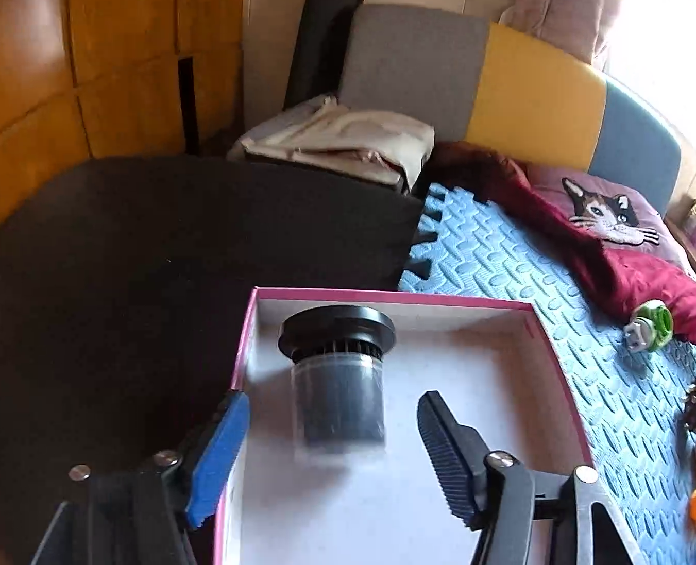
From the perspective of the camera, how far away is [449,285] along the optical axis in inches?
9.38

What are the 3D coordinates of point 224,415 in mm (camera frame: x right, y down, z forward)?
(-40, 43, 91)

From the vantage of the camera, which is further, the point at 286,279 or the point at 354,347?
the point at 286,279

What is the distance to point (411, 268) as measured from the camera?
24.7cm

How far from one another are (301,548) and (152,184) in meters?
0.429

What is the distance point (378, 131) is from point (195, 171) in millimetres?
322

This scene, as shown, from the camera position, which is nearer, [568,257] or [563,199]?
[568,257]

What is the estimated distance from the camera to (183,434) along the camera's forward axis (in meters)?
0.144

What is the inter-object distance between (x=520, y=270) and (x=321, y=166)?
0.987 ft

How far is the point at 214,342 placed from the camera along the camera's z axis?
7.58 inches

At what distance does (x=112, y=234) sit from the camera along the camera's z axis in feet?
0.892

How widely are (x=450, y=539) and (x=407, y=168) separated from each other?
18.01 inches

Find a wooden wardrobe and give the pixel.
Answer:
(51,54)

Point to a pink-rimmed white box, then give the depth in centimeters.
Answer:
(544, 345), 17.3 centimeters

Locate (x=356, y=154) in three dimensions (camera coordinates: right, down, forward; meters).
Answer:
(0.014, -0.189, 0.438)

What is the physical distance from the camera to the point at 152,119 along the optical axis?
27.55 inches

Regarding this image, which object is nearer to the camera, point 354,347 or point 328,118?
point 354,347

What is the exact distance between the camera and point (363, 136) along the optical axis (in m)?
0.497

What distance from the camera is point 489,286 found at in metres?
0.245

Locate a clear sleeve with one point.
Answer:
(337, 379)
